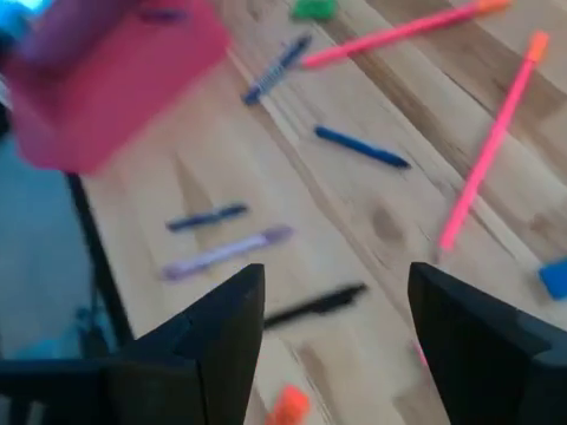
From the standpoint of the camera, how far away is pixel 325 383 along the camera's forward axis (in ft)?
0.91

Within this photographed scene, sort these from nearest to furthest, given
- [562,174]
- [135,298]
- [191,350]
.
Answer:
[191,350], [562,174], [135,298]

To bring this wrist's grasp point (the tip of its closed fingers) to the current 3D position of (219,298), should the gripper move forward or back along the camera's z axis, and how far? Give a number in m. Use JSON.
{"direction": "back", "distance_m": 0.025}

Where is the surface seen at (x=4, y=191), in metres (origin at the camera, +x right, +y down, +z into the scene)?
(-0.386, -0.029, 0.548)

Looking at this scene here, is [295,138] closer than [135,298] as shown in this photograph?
Yes

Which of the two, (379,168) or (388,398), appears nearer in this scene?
(388,398)

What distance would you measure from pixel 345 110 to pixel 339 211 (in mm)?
90

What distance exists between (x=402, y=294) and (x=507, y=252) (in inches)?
2.95

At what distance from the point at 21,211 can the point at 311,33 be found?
43.4cm

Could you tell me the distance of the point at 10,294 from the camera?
0.48 m

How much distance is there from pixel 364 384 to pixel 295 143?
0.20 m

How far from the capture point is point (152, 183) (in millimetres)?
412

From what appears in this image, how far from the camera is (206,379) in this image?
62mm

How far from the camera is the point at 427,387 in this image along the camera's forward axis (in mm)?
246

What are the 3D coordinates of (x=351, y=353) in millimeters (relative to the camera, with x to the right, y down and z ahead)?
(49, 102, 273)

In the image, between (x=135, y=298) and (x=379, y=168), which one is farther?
(x=135, y=298)

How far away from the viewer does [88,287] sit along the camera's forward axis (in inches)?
16.40

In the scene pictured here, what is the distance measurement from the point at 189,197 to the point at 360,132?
178mm

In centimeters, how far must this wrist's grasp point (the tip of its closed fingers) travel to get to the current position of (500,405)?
5.2

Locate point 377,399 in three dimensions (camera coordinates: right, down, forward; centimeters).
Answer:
(6.5, 12.8, 25.8)

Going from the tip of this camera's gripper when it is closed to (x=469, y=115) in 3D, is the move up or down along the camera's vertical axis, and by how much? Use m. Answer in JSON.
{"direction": "up", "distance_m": 0.091}

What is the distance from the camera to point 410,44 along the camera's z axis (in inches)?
12.37

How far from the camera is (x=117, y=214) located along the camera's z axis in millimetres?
425

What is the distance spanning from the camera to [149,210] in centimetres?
40.4

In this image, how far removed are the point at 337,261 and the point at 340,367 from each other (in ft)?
0.25

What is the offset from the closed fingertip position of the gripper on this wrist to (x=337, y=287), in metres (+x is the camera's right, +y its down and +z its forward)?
(0.025, 0.038, 0.182)

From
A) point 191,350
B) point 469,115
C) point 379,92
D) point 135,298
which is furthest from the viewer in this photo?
point 135,298
